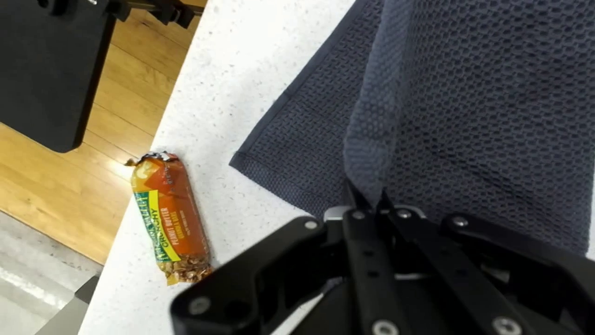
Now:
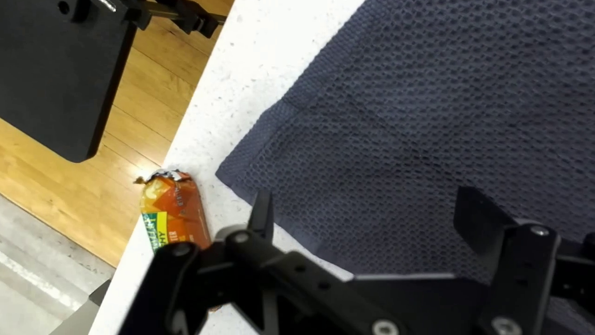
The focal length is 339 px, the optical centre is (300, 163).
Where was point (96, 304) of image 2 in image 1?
[84, 300]
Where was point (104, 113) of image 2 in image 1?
[88, 103]
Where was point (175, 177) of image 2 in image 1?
[164, 158]
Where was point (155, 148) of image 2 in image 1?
[133, 141]
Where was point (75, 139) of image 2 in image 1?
[59, 129]
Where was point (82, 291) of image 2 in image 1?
[67, 289]
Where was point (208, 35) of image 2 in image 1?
[185, 26]
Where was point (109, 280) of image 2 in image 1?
[95, 275]
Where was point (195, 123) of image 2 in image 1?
[179, 107]
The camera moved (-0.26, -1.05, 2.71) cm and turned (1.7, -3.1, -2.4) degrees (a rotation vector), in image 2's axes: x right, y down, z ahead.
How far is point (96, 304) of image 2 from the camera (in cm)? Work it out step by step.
Same point in image 1: (84, 300)
Lens distortion: small
Corrected for the turn = (84, 300) rotated by (-1.7, 3.1, 2.4) degrees = (101, 298)
Shift in y = 298 - 304 = -6 px, too small to triangulate
Depth ≈ 147.0 cm
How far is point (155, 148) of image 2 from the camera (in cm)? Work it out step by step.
Same point in image 1: (133, 141)
Lens distortion: small
Corrected for the turn = (133, 141) rotated by (-1.7, 3.1, 2.4) degrees = (156, 145)
Shift in y = 145 - 148 = -3 px, too small to triangulate
Depth ≈ 128.2 cm
